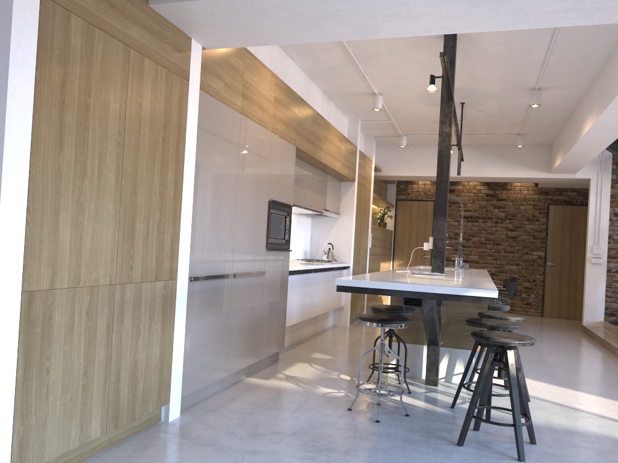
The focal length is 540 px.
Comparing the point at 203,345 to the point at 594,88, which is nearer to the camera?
the point at 203,345

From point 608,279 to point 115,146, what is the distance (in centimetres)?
785

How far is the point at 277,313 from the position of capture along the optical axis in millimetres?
4741

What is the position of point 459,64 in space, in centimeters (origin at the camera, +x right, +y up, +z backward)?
(142, 166, -504)

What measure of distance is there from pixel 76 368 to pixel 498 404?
9.55 ft

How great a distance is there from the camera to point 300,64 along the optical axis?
531 cm

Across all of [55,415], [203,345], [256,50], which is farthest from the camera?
[256,50]

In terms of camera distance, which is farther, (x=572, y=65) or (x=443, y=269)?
(x=572, y=65)

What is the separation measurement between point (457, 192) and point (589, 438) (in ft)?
25.1

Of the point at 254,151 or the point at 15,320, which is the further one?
the point at 254,151

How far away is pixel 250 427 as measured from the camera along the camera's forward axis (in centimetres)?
311

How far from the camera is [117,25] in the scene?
2515 millimetres

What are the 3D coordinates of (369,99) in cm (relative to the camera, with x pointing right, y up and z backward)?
(72, 168, -641)

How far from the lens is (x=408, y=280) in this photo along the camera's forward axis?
10.0 feet

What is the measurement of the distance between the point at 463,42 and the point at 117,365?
372 cm

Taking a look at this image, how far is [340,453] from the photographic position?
110 inches

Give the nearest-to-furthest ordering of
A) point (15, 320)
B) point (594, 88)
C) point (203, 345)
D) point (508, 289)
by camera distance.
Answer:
point (15, 320) < point (203, 345) < point (594, 88) < point (508, 289)

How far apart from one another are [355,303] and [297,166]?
284 cm

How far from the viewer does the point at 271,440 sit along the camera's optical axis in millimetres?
2911

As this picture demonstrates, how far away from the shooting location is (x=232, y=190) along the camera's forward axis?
3.76 metres

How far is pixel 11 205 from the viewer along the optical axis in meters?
2.00

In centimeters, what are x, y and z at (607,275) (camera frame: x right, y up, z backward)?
(452, -54, -810)

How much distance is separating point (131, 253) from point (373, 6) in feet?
5.60
